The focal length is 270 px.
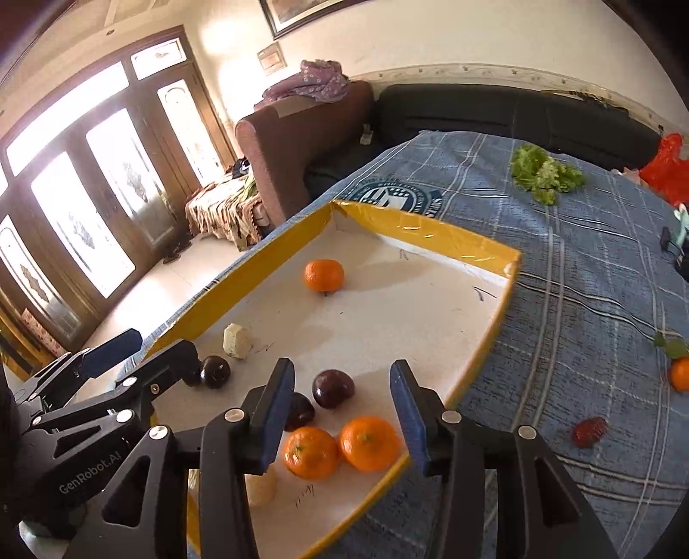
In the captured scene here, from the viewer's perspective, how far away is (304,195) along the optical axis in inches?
54.29

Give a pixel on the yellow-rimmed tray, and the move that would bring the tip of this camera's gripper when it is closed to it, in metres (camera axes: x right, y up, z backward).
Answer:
(430, 234), offset (0.088, 0.099, -0.116)

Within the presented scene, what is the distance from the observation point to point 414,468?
137 millimetres

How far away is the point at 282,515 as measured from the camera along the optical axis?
128 mm

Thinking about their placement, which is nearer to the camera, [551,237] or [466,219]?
[551,237]

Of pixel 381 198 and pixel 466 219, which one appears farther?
pixel 381 198

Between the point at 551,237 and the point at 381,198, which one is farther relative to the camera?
the point at 381,198

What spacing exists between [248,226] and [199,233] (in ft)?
3.94

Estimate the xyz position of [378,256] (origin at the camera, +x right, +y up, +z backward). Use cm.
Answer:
(4.1, 4.3, -27.9)

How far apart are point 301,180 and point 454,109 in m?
0.94

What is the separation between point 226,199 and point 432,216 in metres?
1.86

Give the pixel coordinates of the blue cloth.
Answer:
(581, 301)

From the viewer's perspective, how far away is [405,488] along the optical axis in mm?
129

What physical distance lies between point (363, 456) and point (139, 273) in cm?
313.3

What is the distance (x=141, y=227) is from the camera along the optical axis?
2195 mm

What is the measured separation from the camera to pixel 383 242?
0.29 m

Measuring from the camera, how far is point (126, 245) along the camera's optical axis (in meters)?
2.10

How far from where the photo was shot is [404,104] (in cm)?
120.2

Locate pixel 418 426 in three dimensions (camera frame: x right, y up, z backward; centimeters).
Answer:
(2.5, -4.0, -7.3)
